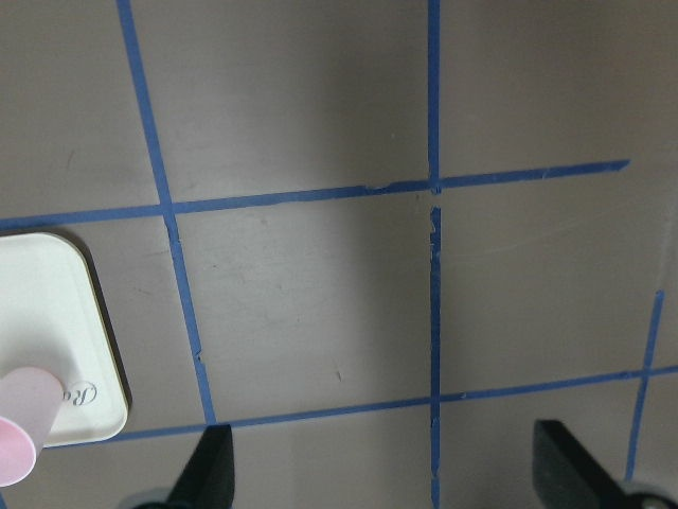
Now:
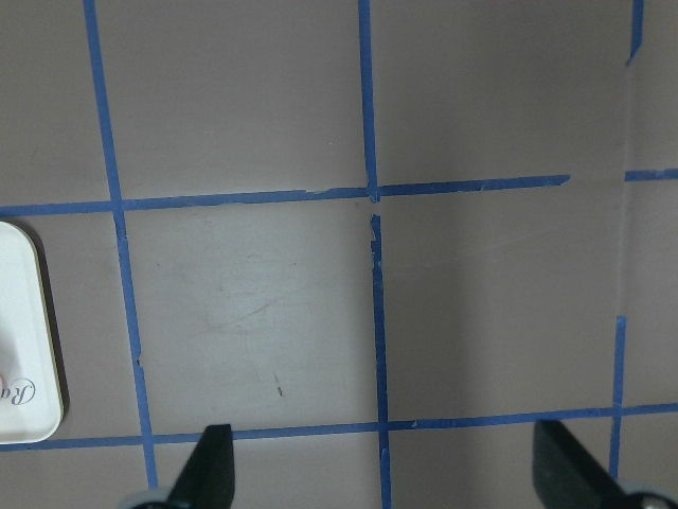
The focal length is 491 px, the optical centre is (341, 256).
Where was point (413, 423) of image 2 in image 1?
[463, 395]
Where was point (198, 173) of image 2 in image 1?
[253, 172]
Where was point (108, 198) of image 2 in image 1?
[157, 202]
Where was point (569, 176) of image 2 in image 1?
[628, 161]
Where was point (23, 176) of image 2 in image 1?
[61, 182]
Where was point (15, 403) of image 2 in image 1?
[77, 404]
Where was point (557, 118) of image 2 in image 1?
[623, 103]
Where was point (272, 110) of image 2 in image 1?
[331, 103]
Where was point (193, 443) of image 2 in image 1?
[256, 426]
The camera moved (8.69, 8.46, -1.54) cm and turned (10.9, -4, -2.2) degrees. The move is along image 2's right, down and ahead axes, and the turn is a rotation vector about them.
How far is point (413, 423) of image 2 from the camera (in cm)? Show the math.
Match in image 1: (463, 395)
Lens distortion: small
Without the rotation = (463, 395) rotated by (-10.9, 4, 2.2) degrees = (504, 513)
Disparity in x = 504 - 413 = 91 px
Pixels from centre = 504 - 341 = 163 px
Depth = (focal length × move right - pixels from centre × move ahead) / disparity = (491 × 8.69 - 163 × (-1.54)) / 91 = (4266.79 - (-251.02)) / 91 = 4517.81 / 91 = 49.6 cm
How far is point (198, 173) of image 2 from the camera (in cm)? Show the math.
Match in image 1: (253, 172)
Lens distortion: small
Without the rotation = (253, 172) rotated by (-10.9, 4, 2.2) degrees = (291, 264)
Disparity in x = 291 - 198 = 93 px
Pixels from centre = 291 - 341 = -50 px
Depth = (focal length × move right - pixels from centre × move ahead) / disparity = (491 × 8.69 - (-50) × (-1.54)) / 93 = (4266.79 - 77) / 93 = 4189.79 / 93 = 45.1 cm
